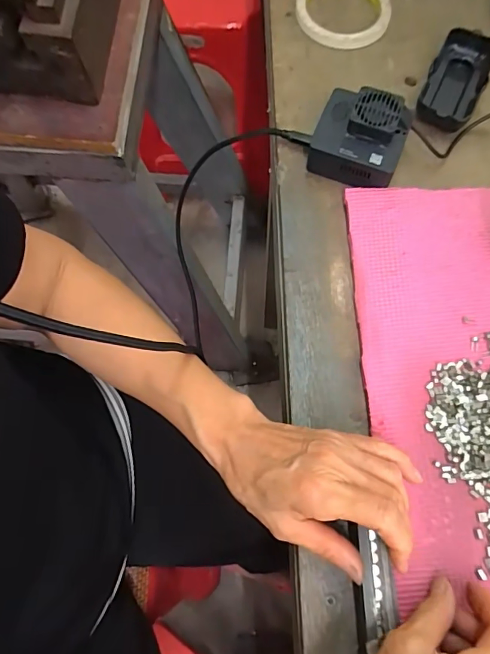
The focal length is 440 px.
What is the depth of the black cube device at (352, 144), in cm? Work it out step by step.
Edges: (376, 88), (343, 184)
Actual span: about 9.1 cm
Apparent span = sqrt((376 - 343)^2 + (184 - 88)^2) = 102 px
Distance = focal length * actual span / apparent span = 440 * 9.1 / 102 = 39.3 cm
